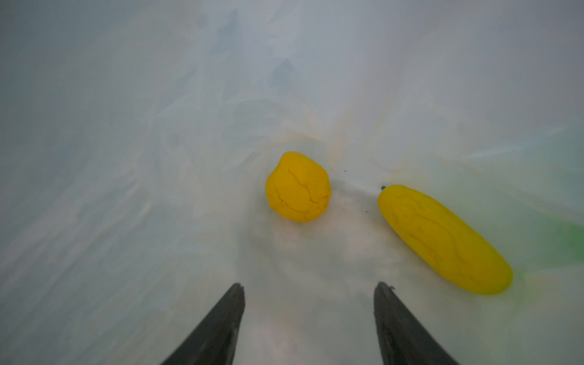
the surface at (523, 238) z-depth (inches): 8.4
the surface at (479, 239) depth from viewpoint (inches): 7.1
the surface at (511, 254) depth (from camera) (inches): 8.1
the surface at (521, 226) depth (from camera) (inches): 8.7
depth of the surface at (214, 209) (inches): 11.0
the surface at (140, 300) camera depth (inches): 8.8
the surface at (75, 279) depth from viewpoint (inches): 9.6
